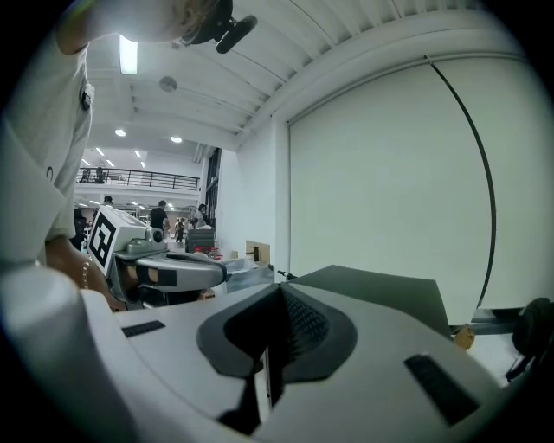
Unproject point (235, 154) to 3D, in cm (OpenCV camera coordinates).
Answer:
(-84.9, -128.5, 232.8)

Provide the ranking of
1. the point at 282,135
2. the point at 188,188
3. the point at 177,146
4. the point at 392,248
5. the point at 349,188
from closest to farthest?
the point at 392,248 → the point at 349,188 → the point at 282,135 → the point at 177,146 → the point at 188,188

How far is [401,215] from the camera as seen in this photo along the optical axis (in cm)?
69.2

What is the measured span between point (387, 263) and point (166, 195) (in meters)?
8.182

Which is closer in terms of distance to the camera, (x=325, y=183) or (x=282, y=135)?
(x=325, y=183)

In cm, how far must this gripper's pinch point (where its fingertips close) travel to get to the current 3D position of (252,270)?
121.8

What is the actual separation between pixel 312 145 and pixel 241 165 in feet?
4.254

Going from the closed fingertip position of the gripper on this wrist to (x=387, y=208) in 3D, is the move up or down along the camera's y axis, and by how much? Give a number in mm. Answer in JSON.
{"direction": "up", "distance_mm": 133}

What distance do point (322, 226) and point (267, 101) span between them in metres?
1.764

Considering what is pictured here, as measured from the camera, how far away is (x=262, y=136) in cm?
161.6

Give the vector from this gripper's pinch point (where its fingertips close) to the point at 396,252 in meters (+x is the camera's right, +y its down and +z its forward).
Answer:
(0.812, 0.165, 0.605)

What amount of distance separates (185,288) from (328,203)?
1174 millimetres

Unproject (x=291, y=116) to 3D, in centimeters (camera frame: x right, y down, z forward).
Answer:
(15.9, -131.7, 140.1)

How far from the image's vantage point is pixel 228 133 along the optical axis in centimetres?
205.1

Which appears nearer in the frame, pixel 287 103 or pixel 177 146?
pixel 287 103

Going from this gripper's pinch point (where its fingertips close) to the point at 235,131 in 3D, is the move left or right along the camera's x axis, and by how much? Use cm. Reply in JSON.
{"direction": "left", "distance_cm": 78.7}

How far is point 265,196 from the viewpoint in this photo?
5.035 ft

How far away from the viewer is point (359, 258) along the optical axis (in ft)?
2.999

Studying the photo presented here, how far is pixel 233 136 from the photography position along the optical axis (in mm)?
2107

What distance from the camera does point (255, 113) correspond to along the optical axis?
1619mm

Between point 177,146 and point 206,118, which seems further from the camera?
point 177,146

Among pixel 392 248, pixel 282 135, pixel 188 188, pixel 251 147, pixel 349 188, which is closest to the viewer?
pixel 392 248

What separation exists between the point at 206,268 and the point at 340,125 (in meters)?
1.425

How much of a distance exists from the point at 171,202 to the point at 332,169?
25.841 feet

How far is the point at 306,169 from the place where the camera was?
1.311 m

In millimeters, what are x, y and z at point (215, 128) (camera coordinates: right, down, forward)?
(-1093, -1606, 1888)

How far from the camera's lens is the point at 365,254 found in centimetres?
87.8
